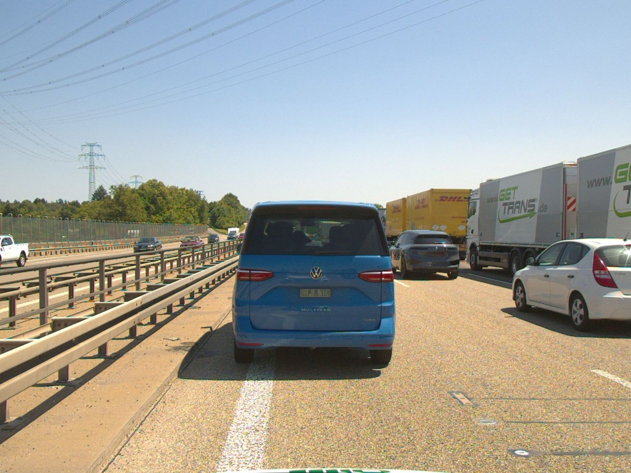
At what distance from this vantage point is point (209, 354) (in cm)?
815

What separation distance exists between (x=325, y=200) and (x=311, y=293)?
1199 mm

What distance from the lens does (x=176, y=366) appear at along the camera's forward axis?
6861mm

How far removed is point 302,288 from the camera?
6.88m

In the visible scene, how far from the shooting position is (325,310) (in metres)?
6.80

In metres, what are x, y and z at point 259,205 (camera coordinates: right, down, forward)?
(-0.62, -0.33, 7.00)

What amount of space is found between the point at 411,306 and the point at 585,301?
4115mm

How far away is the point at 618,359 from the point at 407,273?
1468 cm

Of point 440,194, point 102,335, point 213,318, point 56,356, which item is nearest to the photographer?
point 56,356

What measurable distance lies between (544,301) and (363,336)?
6.64 m

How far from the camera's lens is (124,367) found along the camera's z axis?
22.7 feet

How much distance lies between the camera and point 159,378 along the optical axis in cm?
630

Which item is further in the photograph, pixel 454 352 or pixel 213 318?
pixel 213 318

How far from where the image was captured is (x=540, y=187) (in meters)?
21.0

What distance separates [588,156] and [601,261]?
8.14 metres

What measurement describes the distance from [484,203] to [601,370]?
66.0 ft

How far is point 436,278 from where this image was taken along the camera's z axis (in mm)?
22928

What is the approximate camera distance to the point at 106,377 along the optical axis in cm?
635

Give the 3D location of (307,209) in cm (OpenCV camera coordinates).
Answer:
(-9, -29, 695)

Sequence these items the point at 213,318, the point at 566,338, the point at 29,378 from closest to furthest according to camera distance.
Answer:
1. the point at 29,378
2. the point at 566,338
3. the point at 213,318

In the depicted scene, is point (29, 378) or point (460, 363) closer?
point (29, 378)

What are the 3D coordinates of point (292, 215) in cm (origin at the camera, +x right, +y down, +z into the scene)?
(-26, -23, 701)
